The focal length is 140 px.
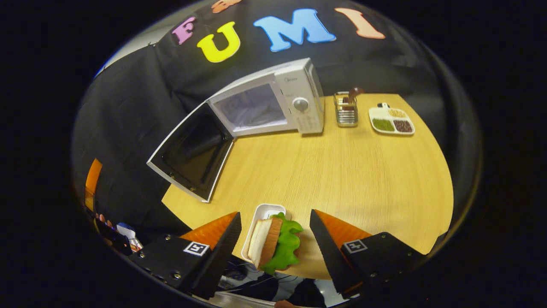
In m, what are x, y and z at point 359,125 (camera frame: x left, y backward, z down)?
(-0.292, -0.396, -0.122)

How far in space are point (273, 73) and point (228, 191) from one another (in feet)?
1.346

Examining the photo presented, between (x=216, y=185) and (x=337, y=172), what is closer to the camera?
(x=337, y=172)

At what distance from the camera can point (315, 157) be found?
1.224ft

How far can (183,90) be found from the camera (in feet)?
2.514

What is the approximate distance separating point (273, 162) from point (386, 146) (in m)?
0.346

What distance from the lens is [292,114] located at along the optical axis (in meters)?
0.392

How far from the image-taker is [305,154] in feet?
1.301

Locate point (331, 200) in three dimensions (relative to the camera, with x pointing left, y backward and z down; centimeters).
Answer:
(-12.4, -26.6, 10.8)

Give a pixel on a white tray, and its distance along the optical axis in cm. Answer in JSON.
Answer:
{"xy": [261, 214], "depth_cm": 27.5}

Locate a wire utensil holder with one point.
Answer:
(346, 109)

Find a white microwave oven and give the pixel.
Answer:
[277, 105]

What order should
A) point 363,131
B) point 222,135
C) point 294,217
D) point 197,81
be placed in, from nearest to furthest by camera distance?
point 294,217 → point 363,131 → point 222,135 → point 197,81

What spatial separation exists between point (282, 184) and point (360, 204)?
200 mm

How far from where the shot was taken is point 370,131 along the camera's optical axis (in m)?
0.358

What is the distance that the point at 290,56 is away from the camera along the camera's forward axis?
500 mm

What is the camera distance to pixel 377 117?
0.362 m

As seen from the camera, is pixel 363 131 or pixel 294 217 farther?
pixel 363 131

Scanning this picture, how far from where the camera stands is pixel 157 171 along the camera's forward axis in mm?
250

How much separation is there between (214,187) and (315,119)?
414 mm
